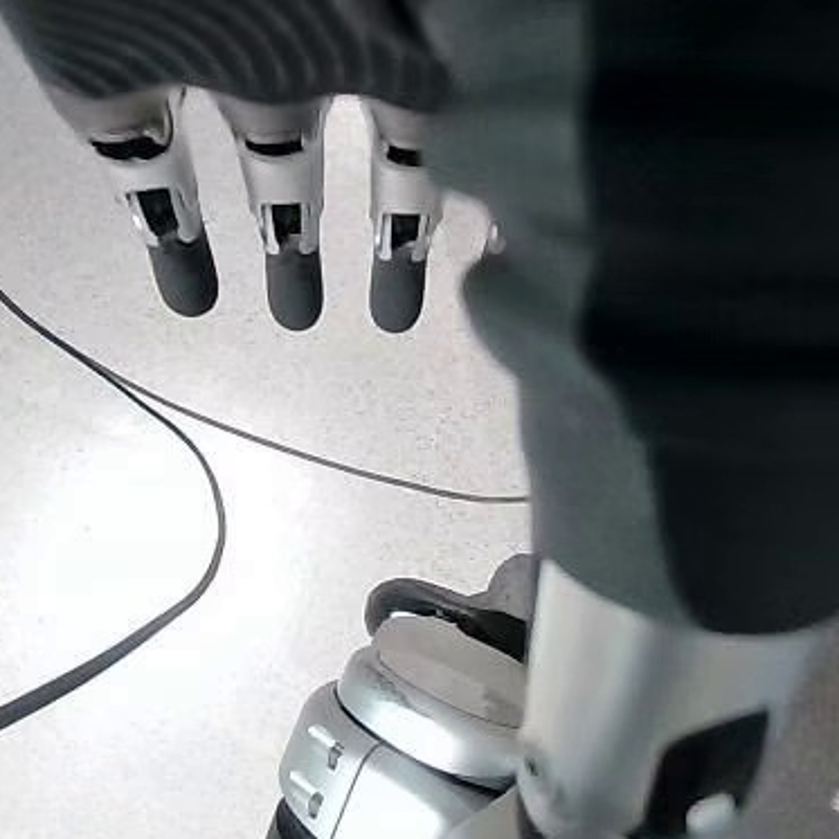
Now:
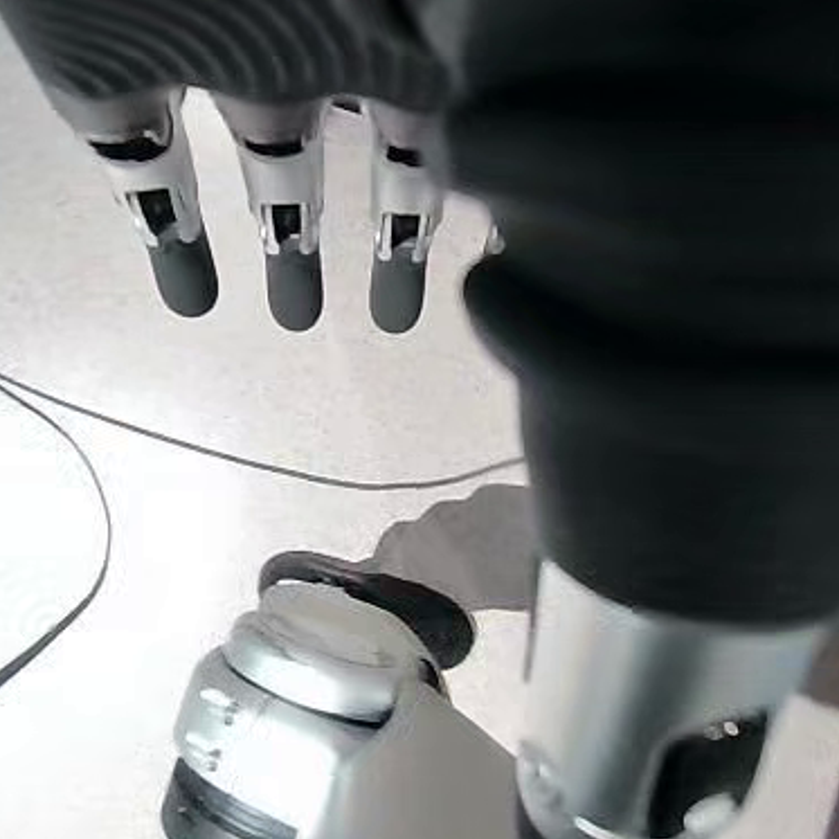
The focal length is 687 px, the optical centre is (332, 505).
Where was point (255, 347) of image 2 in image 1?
[379, 367]
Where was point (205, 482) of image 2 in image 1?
[321, 501]
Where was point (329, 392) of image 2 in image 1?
[454, 414]
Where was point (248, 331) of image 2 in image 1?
[371, 352]
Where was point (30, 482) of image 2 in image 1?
[153, 492]
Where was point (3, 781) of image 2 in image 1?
[108, 785]
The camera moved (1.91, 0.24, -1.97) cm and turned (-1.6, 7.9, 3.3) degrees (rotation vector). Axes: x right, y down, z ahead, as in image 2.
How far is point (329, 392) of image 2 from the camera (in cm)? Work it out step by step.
Match in image 1: (454, 414)
Lens distortion: small
Without the rotation = (454, 414) rotated by (1.6, -7.9, -3.3) degrees = (352, 392)
Shift in x = 352 − 329 = 23 px
Pixels from centre = 352 − 332 = 20 px
Depth = (focal length × move right − pixels from centre × move ahead) ÷ shift = (687 × 1.91 − 20 × (-1.97)) ÷ 23 = (1312.17 − (-39.4)) ÷ 23 = 1351.57 ÷ 23 = 58.8 cm
